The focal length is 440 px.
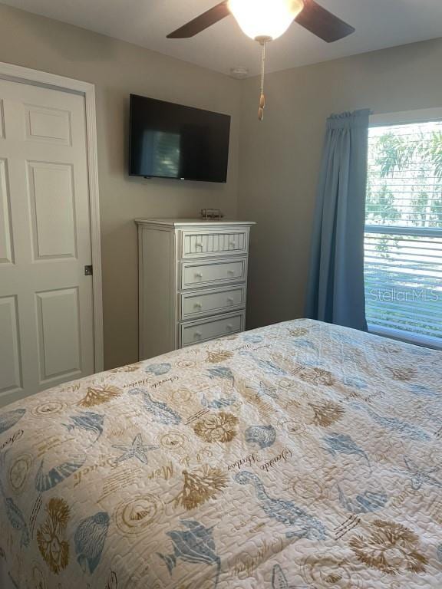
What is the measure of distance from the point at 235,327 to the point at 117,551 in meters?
2.72

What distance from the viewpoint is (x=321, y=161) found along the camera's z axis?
3.40 m

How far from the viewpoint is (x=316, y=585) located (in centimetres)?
82

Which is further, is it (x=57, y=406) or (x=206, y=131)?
(x=206, y=131)

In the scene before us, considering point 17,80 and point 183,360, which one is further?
point 17,80

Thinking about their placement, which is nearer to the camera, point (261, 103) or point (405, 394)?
point (405, 394)

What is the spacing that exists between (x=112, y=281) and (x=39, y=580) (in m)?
2.34

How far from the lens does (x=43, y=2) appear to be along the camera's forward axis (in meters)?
2.45

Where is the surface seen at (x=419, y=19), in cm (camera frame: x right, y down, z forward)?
(115, -159, 254)

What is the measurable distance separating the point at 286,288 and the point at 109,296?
1509mm

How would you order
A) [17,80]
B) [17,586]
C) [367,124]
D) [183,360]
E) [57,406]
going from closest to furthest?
[17,586], [57,406], [183,360], [17,80], [367,124]

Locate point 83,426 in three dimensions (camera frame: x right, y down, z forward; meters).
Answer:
(-0.42, 0.40, 1.33)

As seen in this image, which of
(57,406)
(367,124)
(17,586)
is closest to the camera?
(17,586)

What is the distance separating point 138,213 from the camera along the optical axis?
333 centimetres

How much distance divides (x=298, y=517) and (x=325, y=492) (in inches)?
4.7

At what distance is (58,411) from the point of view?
140cm

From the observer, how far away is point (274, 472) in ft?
3.77

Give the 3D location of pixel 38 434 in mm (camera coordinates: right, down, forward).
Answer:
(-529, 407, 1276)

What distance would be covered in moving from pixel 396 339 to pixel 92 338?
222cm

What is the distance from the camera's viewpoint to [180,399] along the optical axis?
153cm

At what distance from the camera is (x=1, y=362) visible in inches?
109

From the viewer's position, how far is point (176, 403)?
59.0 inches

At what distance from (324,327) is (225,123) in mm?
2045
